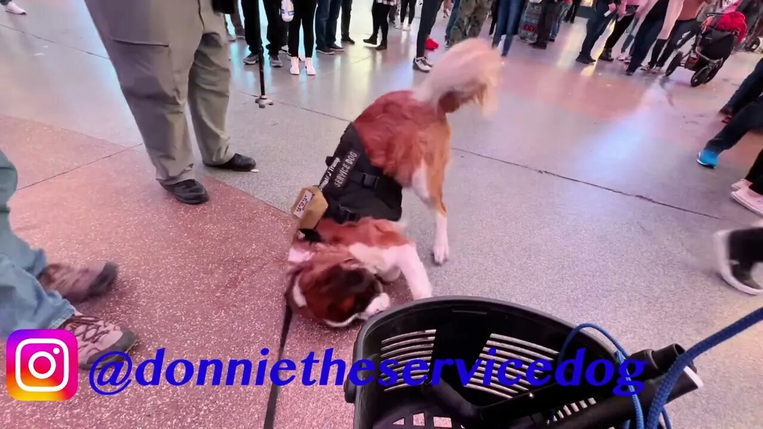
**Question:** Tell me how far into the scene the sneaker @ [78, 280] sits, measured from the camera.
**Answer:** Around 1.36 m

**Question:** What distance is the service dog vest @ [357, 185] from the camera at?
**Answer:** Around 1.38 m

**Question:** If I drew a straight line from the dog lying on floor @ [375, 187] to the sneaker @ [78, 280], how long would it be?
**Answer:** Around 0.89 m

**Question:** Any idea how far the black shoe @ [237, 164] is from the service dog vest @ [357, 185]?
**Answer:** Around 0.91 m

